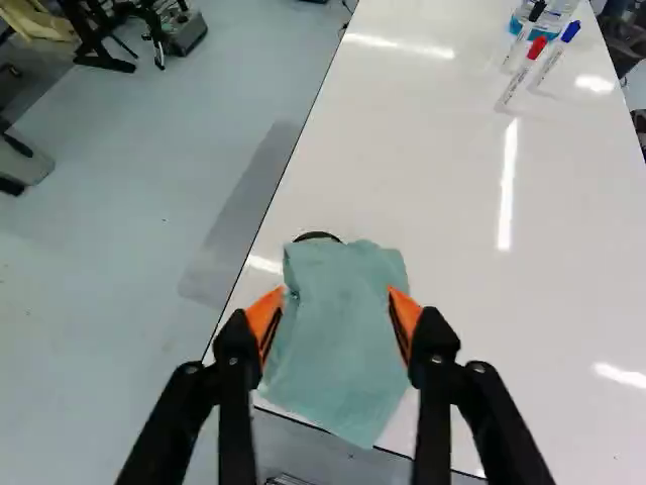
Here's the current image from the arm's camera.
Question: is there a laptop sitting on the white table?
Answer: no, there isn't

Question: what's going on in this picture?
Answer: a gripper with orange-tipped fingers is over a teal cloth at the edge of a shiny white table, with a grey floor off to the left.

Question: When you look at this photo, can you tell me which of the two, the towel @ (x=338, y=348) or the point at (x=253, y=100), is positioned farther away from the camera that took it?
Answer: the point at (x=253, y=100)

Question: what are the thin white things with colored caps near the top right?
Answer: markers

